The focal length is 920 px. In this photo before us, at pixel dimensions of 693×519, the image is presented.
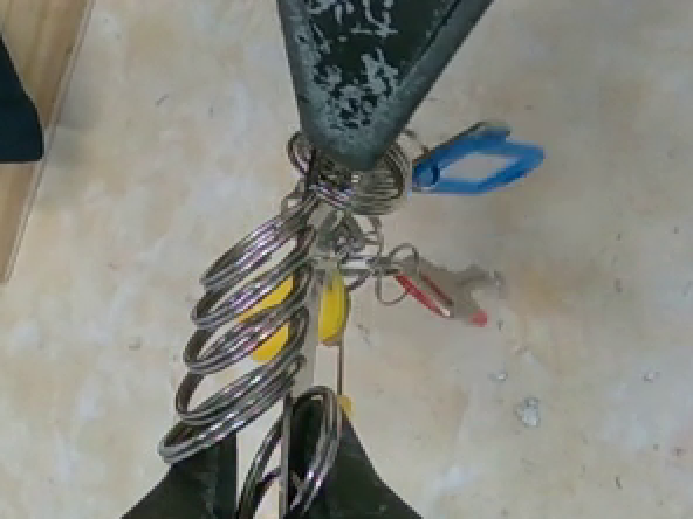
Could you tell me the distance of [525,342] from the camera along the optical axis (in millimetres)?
293

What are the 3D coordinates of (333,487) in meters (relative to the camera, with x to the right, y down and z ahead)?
(-0.002, 0.027, 0.106)

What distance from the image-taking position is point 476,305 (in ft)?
0.996

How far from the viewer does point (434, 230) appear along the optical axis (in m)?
0.314

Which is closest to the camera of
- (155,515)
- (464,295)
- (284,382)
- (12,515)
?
(155,515)

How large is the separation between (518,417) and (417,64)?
0.181 m

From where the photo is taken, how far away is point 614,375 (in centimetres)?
27.7

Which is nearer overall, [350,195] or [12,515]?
[350,195]

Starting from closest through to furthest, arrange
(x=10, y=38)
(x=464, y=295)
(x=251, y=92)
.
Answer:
(x=464, y=295), (x=251, y=92), (x=10, y=38)

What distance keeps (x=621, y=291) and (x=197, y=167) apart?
0.587 ft

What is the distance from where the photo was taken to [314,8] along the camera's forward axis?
13.4 centimetres

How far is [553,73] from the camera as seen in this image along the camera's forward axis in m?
0.298

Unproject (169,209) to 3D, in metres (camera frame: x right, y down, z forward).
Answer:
(-0.075, -0.021, 0.383)

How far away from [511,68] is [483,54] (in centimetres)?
1.2

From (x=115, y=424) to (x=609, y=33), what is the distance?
0.814 ft

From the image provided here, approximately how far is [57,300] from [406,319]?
0.183m

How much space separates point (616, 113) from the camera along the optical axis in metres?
0.286

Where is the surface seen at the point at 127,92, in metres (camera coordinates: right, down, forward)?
(-0.097, -0.074, 0.403)

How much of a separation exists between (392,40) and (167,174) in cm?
26.5

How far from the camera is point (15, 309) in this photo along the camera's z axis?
43.2 cm

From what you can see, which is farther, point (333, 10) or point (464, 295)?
point (464, 295)

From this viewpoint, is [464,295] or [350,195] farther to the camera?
[464,295]

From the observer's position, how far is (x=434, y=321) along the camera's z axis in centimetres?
31.1
